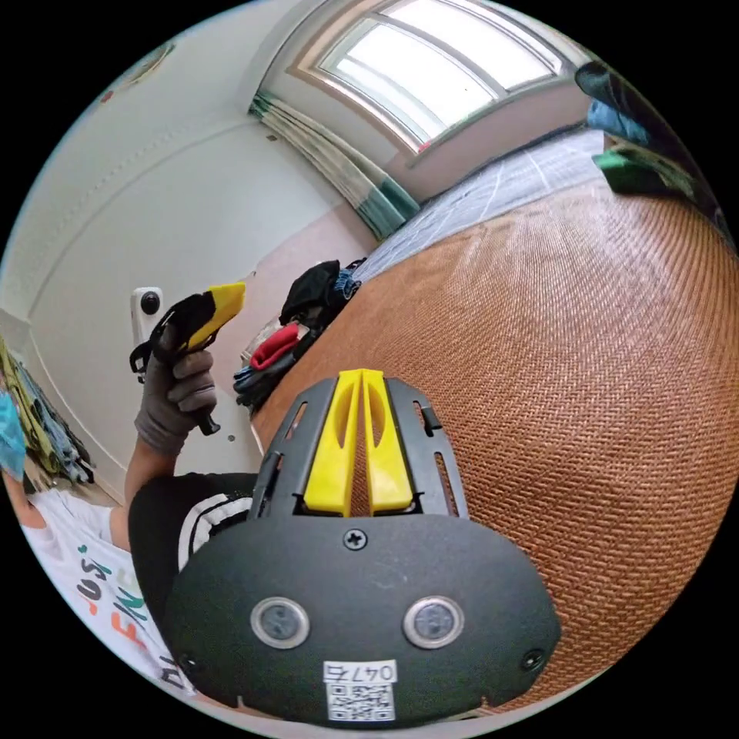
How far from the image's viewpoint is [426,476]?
6.6 cm

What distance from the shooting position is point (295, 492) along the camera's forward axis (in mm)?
60

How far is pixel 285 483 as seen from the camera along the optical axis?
62mm

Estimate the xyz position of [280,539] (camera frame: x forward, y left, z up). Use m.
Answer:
(0.042, 0.023, -0.041)

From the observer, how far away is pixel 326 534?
0.045m

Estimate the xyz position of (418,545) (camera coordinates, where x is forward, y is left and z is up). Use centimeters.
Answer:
(4.2, -1.1, -4.1)

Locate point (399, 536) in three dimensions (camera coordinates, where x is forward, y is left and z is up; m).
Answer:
(0.045, -0.007, -0.040)

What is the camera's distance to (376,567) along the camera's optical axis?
38mm

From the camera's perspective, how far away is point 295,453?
7.2 centimetres

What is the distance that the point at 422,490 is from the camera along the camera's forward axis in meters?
0.062

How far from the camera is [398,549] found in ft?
0.137

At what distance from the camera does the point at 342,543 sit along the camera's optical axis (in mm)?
43
